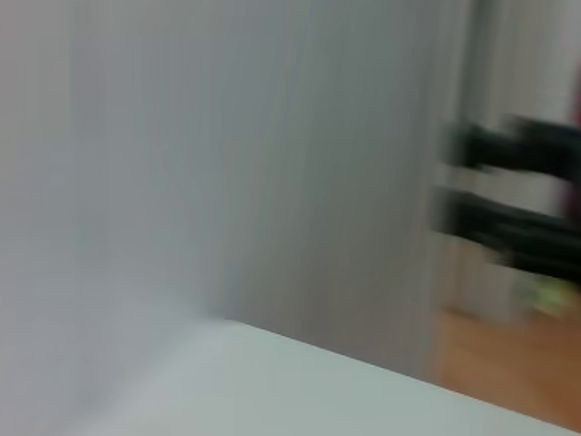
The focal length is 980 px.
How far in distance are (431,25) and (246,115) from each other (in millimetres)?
465

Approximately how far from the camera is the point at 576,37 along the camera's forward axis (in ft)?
7.423

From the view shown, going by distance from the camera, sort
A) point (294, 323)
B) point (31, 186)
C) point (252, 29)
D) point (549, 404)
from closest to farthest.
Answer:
point (31, 186)
point (252, 29)
point (294, 323)
point (549, 404)

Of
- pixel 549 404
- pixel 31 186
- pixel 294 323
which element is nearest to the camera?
pixel 31 186

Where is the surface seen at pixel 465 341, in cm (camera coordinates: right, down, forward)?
(42.8, 30.3, 239.6)

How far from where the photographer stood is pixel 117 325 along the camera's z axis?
68.0 centimetres

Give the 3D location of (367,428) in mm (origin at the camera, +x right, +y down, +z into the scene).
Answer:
(57, 157, 731)

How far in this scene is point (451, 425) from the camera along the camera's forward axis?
2.433 ft

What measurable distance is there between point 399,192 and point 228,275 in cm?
42.6

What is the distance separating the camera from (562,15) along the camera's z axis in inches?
81.23

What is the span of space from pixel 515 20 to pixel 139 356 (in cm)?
157.7

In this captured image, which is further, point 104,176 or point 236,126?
point 236,126

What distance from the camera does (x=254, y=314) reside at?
34.89 inches

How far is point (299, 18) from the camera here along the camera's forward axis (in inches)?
33.14

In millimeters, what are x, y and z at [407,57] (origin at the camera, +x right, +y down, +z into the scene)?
(134, -184, 1122)

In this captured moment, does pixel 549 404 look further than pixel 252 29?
Yes

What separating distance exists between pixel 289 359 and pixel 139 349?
14.8cm

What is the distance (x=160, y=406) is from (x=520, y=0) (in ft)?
5.143

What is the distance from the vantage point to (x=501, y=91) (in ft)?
7.071

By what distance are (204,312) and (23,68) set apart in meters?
0.311

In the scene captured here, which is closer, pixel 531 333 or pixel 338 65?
pixel 338 65

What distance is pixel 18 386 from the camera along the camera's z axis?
59.2cm

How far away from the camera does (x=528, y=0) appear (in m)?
2.057
